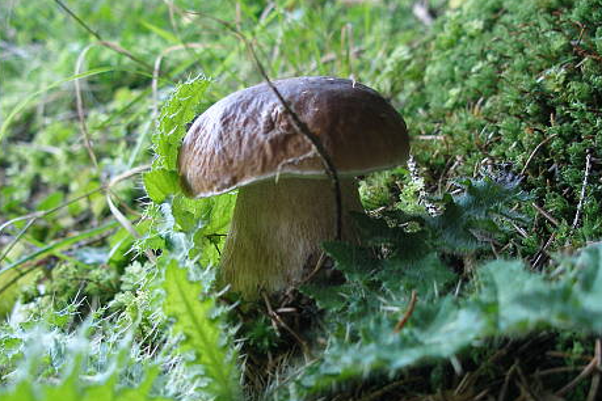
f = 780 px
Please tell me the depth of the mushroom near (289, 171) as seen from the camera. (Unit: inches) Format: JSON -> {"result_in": 12.0}
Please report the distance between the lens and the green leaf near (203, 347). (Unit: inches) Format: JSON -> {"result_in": 10.9}
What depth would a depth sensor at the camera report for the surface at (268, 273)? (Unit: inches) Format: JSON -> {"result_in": 13.7}
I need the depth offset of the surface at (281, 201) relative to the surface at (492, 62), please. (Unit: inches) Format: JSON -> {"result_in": -4.2}
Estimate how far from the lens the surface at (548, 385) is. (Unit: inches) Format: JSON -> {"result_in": 10.4}
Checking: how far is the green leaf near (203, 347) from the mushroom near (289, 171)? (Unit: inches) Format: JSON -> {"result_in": 3.1}
